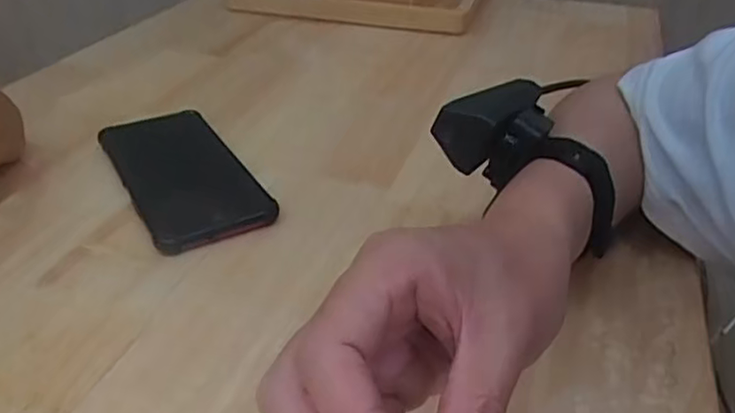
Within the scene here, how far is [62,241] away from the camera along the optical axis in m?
0.39

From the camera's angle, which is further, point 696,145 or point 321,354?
point 696,145

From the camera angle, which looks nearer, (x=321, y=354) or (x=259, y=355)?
(x=321, y=354)

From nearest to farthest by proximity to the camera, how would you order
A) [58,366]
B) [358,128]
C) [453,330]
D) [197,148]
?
[453,330] → [58,366] → [197,148] → [358,128]

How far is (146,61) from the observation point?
2.108ft

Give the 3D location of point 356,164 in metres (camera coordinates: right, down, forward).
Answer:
(-0.008, -0.031, 0.471)

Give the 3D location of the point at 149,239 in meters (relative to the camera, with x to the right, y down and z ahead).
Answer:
(-0.133, 0.020, 0.388)

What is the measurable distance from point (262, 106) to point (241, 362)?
1.001ft

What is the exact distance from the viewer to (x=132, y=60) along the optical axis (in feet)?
2.15

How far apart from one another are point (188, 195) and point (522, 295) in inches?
10.81

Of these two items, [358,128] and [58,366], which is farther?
[358,128]

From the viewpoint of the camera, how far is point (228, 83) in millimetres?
607

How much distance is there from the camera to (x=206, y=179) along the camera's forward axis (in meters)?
0.43

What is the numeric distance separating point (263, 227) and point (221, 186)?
51 mm

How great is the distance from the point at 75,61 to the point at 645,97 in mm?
557

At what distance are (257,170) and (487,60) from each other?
0.34 m

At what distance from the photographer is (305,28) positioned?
78.7 centimetres

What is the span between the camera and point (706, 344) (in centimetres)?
32.2

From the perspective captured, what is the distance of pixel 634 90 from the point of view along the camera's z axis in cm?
36.2

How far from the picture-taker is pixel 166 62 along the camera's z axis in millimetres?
645

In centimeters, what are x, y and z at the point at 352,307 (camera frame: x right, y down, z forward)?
(-0.4, 2.8, 17.5)

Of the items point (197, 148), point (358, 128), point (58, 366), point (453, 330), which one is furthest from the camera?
point (358, 128)

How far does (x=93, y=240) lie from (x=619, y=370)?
1.012 feet
